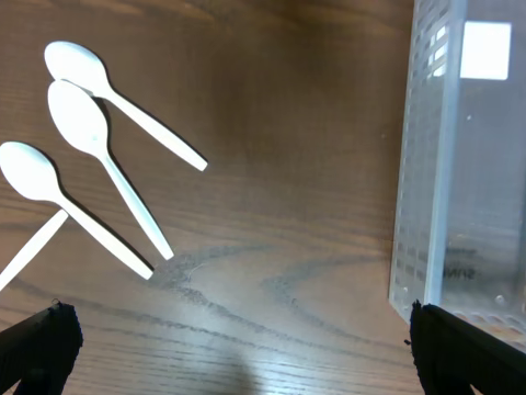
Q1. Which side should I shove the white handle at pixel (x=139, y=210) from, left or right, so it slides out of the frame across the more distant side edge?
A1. Left

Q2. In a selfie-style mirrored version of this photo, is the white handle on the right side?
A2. Yes

